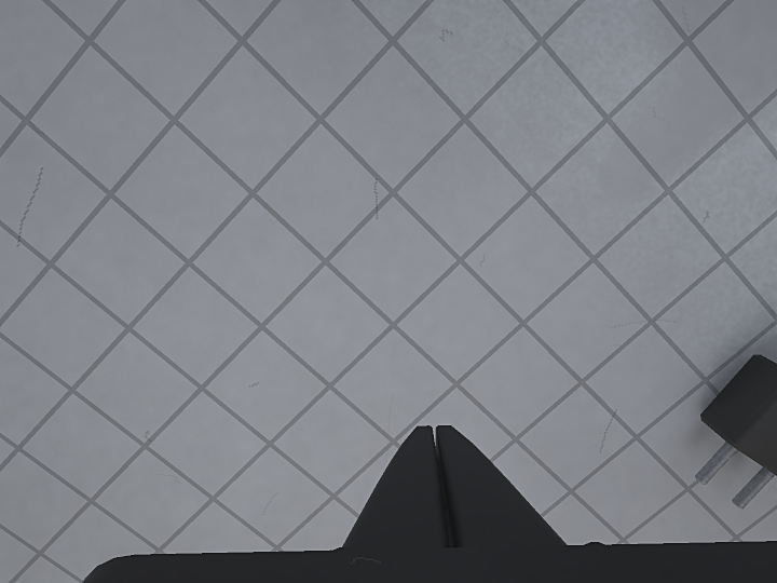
**How far would my fingertips travel in a straight line to get to the spot at (x=455, y=373), in cm? Digits only.**
6.7

**In this image, is the plug less than 26 centimeters from the tips of the fingers?**
yes

**Calculate the tool-frame translation, excluding approach, that aligns the gripper with the spot at (x=48, y=56). Give it in cm. Digits only. Use signs: + is left and down.**
(11.5, -9.7)

**Project the fingertip-to-spot at (x=48, y=56) vector onto the approach axis: how long is it, in cm? Digits only.**
6.4

